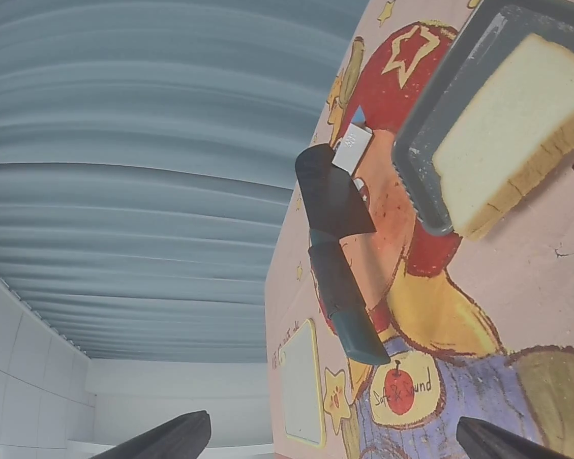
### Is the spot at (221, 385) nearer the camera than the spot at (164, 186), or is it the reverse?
the spot at (164, 186)

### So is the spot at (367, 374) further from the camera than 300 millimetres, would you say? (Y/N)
N

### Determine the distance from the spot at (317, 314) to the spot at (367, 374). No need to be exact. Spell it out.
one hundred fifty-nine millimetres

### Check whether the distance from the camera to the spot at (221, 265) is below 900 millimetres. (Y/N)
N

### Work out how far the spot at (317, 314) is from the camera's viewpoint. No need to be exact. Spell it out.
three hundred sixty-nine millimetres

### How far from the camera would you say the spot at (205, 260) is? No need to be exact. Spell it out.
one thousand six hundred forty-five millimetres

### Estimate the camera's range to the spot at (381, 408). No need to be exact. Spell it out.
one hundred eighty-two millimetres

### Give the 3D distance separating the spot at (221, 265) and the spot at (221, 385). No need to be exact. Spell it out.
two thousand four hundred twenty-four millimetres

